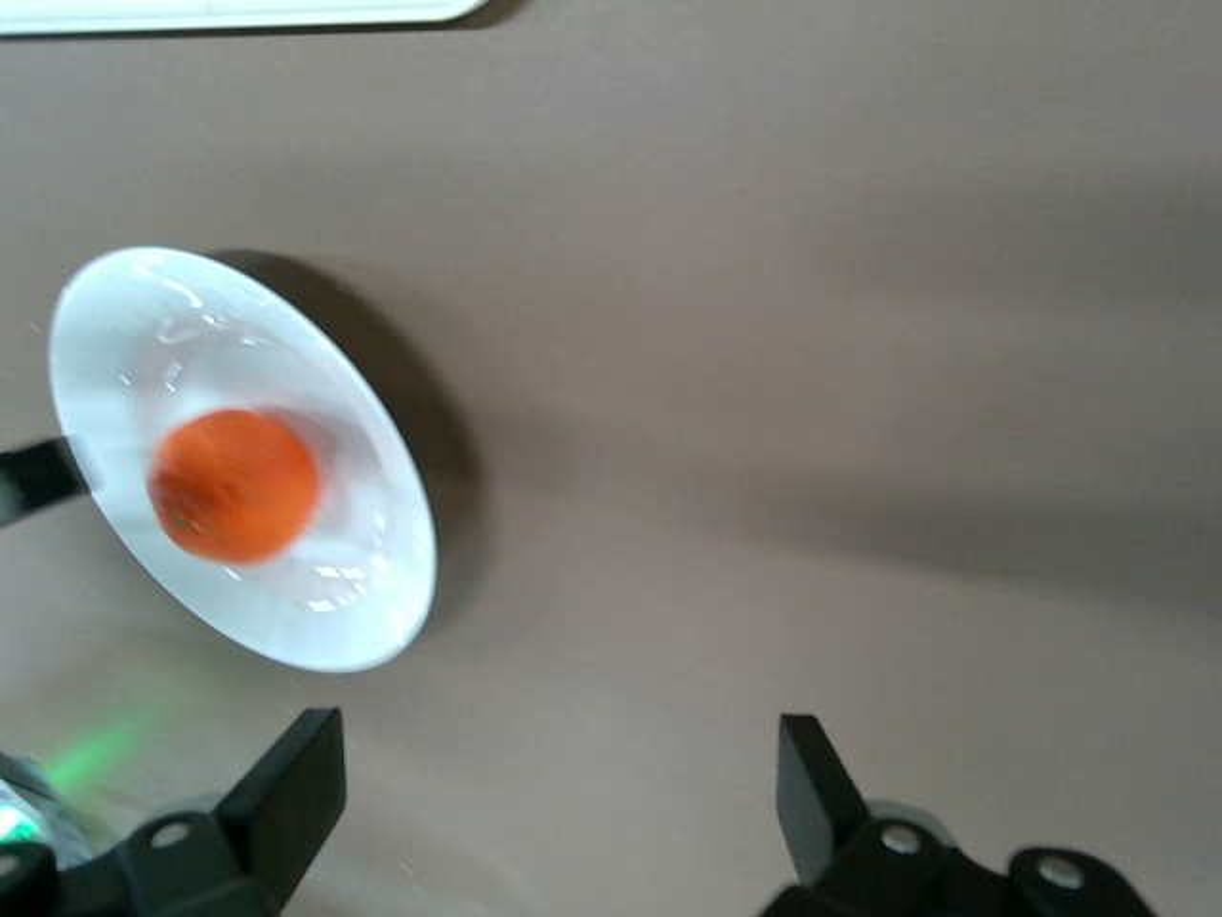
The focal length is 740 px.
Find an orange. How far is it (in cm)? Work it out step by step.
Position in the image: (233, 486)
Edges: (175, 427), (291, 544)
Span in pixels = sqrt((291 - 175)**2 + (544 - 427)**2) = 165 px
True span ~ 7.2 cm
Distance = focal length * true span / span in pixels = 740 * 7.2 / 165 = 32.3 cm
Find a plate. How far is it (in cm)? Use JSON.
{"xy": [365, 562], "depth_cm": 36.3}
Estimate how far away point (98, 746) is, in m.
0.61
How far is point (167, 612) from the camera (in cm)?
47.8
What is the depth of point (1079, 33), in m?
0.19
